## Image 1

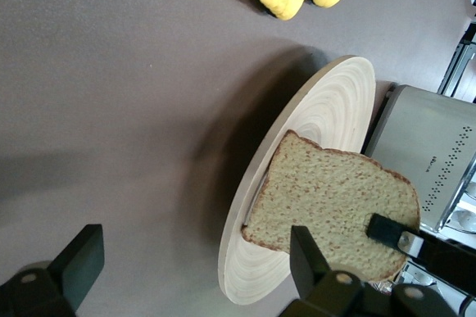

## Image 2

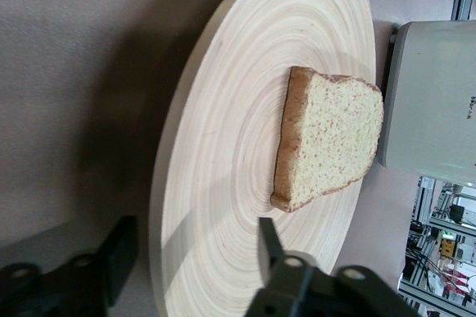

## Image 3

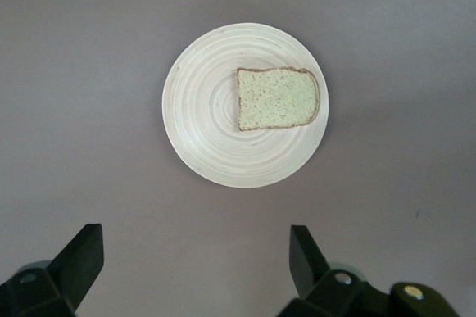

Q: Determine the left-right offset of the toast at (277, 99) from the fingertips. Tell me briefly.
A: 4.7 in right to line up with the toast at (277, 99).
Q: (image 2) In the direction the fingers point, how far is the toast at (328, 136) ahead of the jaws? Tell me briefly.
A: Something like 4.6 in.
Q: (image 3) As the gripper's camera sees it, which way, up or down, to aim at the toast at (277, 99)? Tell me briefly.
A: Up, in the image.
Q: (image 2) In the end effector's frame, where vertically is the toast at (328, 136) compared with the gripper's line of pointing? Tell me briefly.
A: Move 1.6 in up.
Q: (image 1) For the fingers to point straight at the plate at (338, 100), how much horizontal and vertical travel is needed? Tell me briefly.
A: That's 6.0 in right and 2.8 in up.
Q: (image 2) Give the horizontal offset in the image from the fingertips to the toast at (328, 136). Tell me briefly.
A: Best guess: 4.3 in right.
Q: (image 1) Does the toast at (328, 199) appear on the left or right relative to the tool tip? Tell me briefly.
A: Right, no doubt.
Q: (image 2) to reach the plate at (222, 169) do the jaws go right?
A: yep
